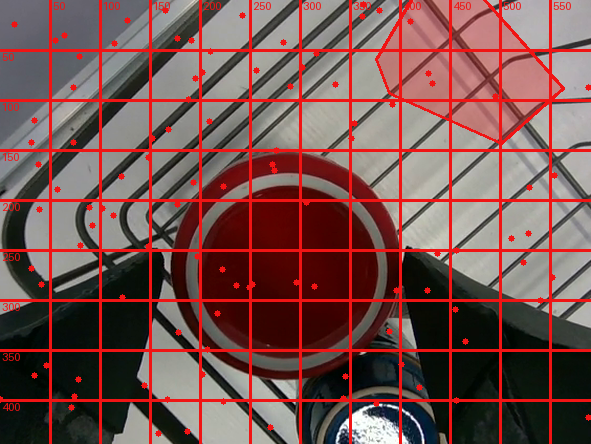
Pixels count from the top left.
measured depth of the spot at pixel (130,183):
24.3 cm
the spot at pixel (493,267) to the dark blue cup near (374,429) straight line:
14.7 cm
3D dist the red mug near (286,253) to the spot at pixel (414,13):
17.8 cm
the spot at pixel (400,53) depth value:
23.9 cm
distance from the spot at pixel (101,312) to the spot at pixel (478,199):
22.1 cm
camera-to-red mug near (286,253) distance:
14.6 cm
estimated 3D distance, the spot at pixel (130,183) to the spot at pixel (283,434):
18.4 cm
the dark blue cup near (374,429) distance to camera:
15.4 cm
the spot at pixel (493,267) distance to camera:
25.5 cm
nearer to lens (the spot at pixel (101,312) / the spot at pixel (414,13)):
the spot at pixel (101,312)
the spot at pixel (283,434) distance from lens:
26.4 cm
